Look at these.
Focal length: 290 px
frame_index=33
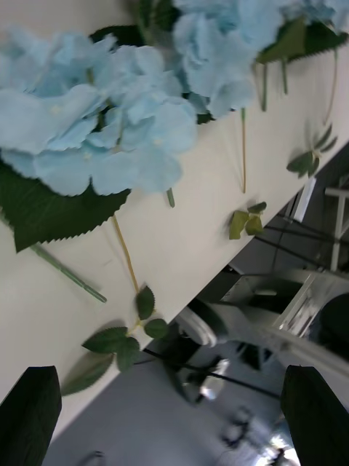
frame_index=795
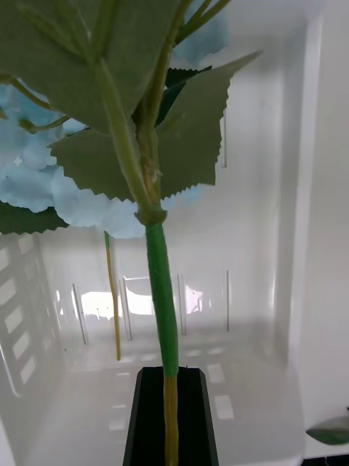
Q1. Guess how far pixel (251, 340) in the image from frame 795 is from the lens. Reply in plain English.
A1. Pixel (251, 340) in the image from frame 795 appears at a camera distance of 33 centimeters.

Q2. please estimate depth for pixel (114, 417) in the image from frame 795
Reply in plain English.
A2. The depth at pixel (114, 417) in the image from frame 795 is 27 centimeters.

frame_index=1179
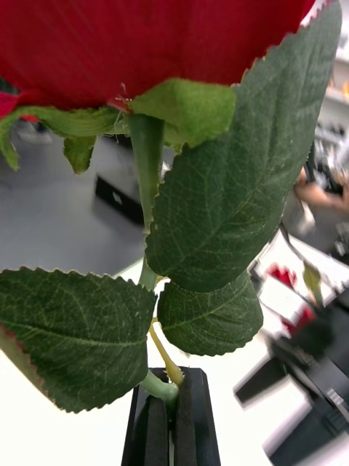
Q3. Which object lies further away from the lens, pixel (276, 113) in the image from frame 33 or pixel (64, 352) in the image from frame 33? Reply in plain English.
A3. Out of pixel (276, 113) in the image from frame 33 and pixel (64, 352) in the image from frame 33, the one further from the camera is pixel (276, 113) in the image from frame 33.

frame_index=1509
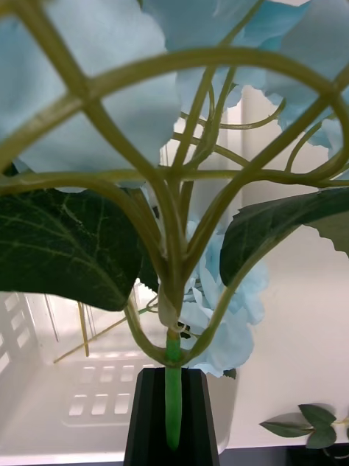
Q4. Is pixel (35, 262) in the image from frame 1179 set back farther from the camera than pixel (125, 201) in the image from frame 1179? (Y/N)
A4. N.

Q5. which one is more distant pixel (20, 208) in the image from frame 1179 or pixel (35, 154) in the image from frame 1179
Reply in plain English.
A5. Of pixel (20, 208) in the image from frame 1179 and pixel (35, 154) in the image from frame 1179, the more distant from the viewpoint is pixel (35, 154) in the image from frame 1179.

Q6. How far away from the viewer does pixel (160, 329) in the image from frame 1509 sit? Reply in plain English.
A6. Looking through the camera, pixel (160, 329) in the image from frame 1509 is about 37 centimeters away.

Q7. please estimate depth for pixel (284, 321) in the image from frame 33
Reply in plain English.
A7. Relative to the camera, pixel (284, 321) in the image from frame 33 sits at a depth of 48 centimeters.

